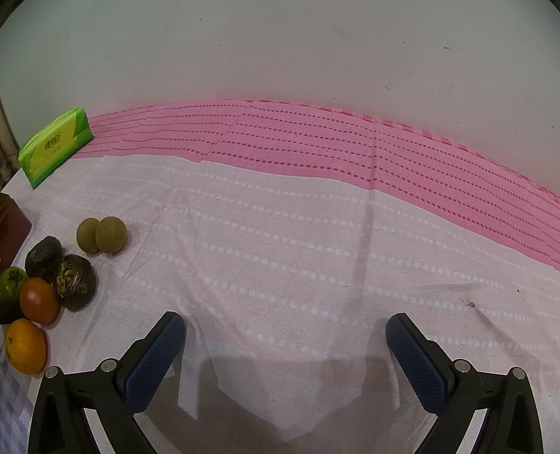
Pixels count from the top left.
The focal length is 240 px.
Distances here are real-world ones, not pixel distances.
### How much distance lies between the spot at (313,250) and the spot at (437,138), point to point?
roughly 23.4cm

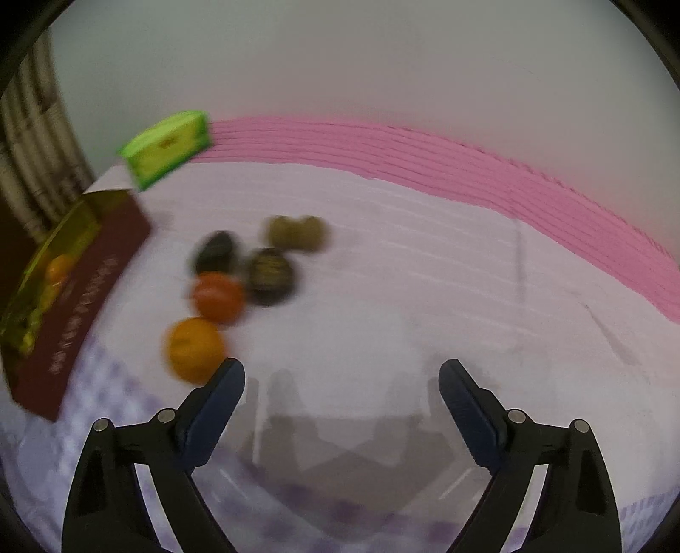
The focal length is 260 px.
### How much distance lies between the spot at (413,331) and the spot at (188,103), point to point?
roughly 57.3cm

